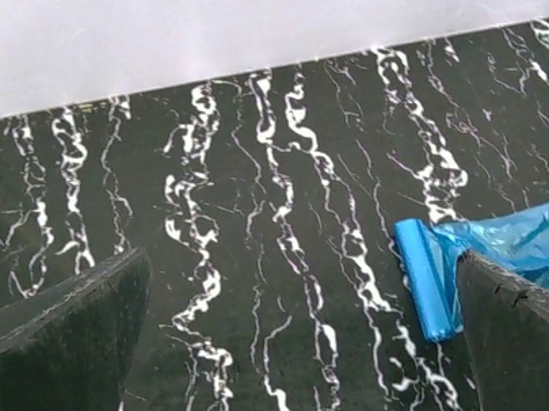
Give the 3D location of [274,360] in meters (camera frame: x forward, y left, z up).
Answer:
(0.491, -0.001, -0.142)

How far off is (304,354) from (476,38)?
18.11 inches

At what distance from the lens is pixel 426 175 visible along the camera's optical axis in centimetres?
57.5

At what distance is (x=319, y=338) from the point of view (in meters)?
0.498

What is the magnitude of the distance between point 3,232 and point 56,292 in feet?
1.690

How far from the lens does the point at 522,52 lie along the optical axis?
2.143ft

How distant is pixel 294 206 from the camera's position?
1.854ft

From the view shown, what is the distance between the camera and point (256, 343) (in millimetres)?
499

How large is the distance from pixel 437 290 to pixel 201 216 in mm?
252

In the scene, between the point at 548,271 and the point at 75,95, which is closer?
the point at 548,271

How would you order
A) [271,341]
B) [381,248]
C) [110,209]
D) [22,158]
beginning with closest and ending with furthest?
[271,341] < [381,248] < [110,209] < [22,158]

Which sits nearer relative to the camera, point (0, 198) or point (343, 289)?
point (343, 289)

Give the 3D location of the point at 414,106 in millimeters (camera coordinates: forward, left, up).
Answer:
(620, -167, 118)

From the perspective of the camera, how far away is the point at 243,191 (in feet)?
1.891

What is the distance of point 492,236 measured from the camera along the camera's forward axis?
1.742 ft

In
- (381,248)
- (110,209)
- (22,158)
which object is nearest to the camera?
(381,248)

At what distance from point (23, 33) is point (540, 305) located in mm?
574

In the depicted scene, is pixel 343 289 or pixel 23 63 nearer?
pixel 343 289

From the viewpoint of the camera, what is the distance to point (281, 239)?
54.8 cm

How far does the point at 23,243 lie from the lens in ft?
1.840

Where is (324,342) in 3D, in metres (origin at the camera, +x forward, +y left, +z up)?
(0.496, -0.047, -0.128)

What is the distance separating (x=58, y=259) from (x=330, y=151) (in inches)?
12.14

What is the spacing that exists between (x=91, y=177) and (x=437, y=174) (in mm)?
382
